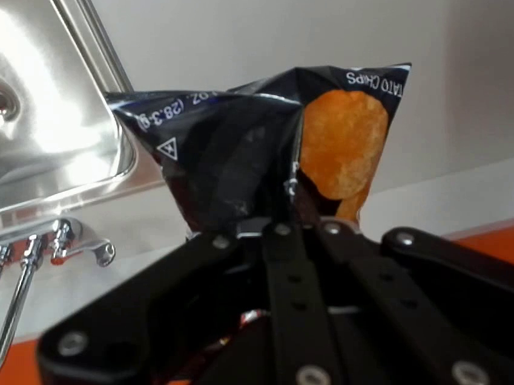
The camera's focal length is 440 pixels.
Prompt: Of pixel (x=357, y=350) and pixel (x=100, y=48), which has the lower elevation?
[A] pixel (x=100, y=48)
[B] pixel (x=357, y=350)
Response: A

